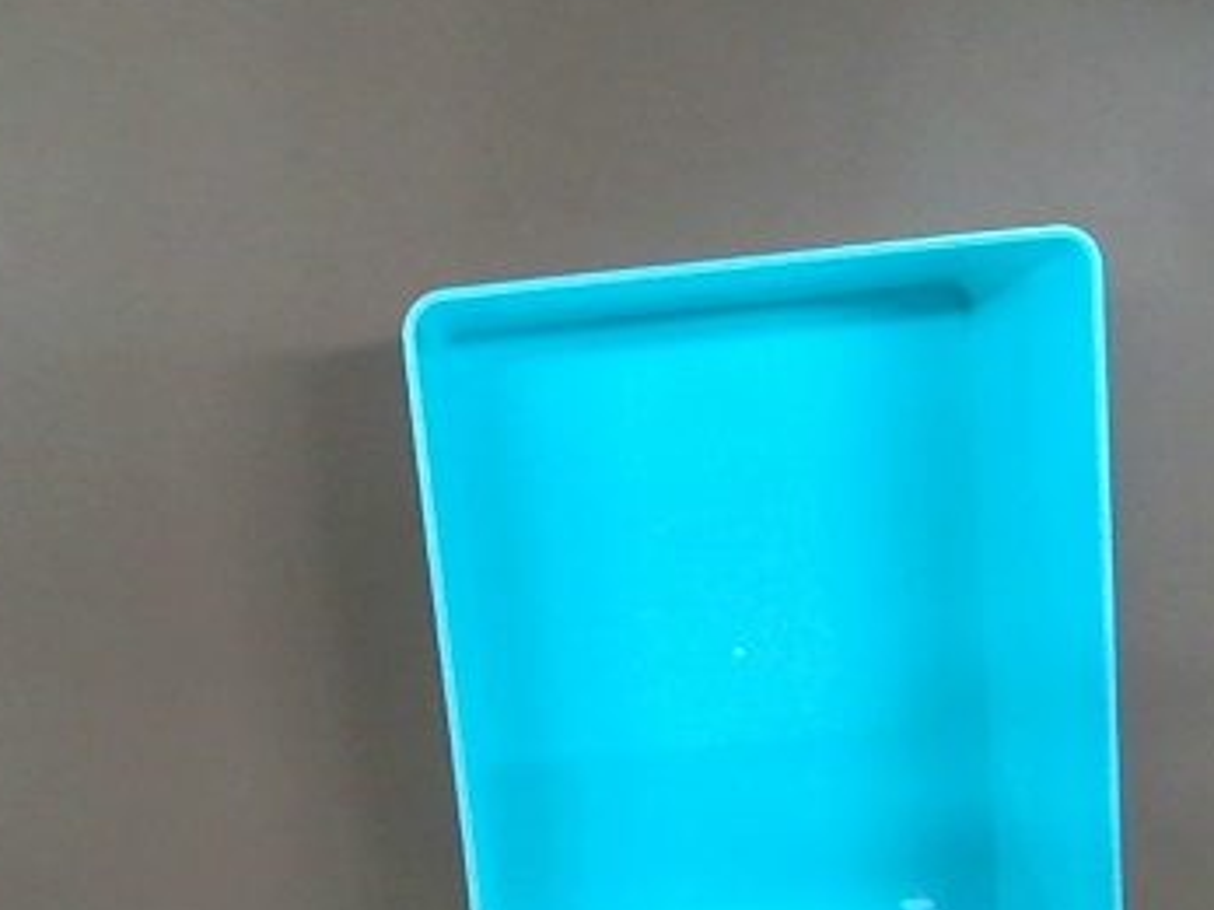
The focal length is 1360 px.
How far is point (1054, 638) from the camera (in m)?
0.528
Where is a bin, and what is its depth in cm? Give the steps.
Position in the image: (1068, 663)
Edges: (450, 726), (1118, 655)
Size in pixels = sqrt((1118 - 450)^2 + (726 - 655)^2) = 672 px
Real size: about 25.7 cm
Depth = focal length * real size / size in pixels = 1360 * 25.7 / 672 = 52.0 cm
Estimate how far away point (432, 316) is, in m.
0.480
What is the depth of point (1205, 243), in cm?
56.4
